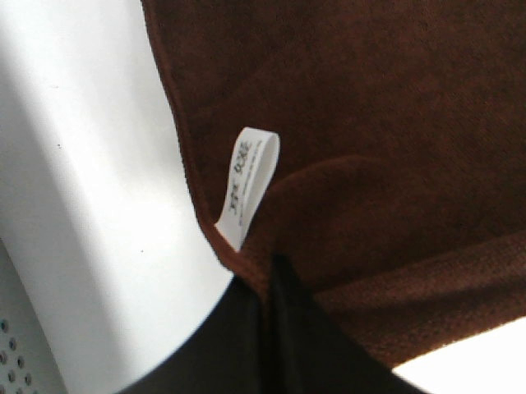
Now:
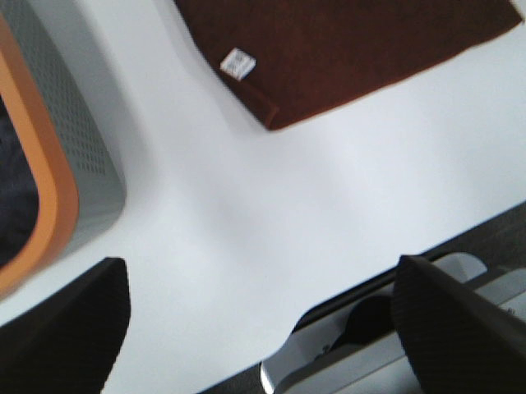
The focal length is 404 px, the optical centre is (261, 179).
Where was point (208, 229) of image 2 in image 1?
out of view
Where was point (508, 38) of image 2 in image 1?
out of view
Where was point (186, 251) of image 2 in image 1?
out of view
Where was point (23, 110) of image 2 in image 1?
out of view
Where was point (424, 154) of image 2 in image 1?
out of view
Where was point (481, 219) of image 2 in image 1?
out of view
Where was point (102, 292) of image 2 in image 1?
on the gripper
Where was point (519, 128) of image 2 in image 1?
out of view
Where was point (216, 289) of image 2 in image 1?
out of view
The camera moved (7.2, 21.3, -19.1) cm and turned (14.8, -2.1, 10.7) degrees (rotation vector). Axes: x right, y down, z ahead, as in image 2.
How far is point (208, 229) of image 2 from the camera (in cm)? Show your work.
Same point in image 1: out of view, so can't triangulate
Depth by eye ≈ 40.6 cm
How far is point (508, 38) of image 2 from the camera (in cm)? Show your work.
Same point in image 1: out of view, so can't triangulate
Depth by eye ≈ 45.0 cm
